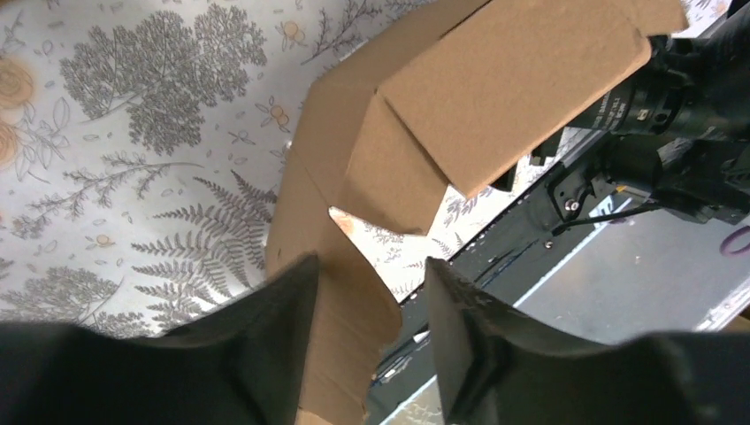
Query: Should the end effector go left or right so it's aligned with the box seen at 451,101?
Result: right
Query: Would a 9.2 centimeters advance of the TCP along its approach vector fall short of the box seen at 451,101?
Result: no
